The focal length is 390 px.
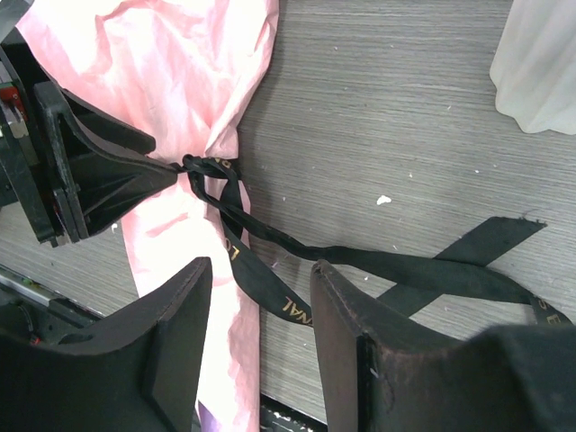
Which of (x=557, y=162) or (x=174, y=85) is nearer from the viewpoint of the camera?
(x=557, y=162)

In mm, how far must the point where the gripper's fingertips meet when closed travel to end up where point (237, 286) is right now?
148

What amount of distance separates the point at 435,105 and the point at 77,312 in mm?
415

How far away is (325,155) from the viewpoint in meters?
0.325

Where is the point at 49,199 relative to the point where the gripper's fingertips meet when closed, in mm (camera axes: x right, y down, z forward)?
(-123, -29, 63)

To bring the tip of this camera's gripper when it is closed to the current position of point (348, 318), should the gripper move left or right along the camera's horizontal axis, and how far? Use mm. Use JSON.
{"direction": "right", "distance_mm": 25}

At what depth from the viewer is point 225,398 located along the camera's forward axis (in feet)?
0.977

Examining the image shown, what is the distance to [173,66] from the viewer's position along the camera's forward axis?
12.22 inches

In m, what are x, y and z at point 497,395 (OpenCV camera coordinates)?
(0.019, 0.017, 0.037)

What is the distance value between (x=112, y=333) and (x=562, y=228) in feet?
0.949

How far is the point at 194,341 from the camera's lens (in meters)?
0.112

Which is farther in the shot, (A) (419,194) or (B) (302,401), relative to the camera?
(B) (302,401)

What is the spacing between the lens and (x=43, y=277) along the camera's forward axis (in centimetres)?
44.5

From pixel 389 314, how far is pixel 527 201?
231 millimetres

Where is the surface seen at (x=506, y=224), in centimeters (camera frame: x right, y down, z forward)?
(15.1, 0.6, 27.7)

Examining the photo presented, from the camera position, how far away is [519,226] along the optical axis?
10.79 inches

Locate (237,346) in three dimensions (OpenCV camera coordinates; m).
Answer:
(-0.040, 0.102, 0.300)

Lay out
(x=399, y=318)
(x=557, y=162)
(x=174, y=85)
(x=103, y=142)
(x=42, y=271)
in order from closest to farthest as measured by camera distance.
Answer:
(x=399, y=318) → (x=103, y=142) → (x=557, y=162) → (x=174, y=85) → (x=42, y=271)

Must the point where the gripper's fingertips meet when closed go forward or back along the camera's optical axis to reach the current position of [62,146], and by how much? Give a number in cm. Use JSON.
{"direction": "forward", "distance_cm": 3.7}

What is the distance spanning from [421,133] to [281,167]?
0.378ft

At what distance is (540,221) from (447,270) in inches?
2.65

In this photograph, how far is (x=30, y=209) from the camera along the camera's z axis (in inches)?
7.94

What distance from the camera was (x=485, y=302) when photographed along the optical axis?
0.281m

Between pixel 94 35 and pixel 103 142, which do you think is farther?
pixel 94 35

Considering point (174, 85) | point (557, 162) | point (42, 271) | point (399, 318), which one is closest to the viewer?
point (399, 318)

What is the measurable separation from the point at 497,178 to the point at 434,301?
0.099 metres

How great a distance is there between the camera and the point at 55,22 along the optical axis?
0.304 meters
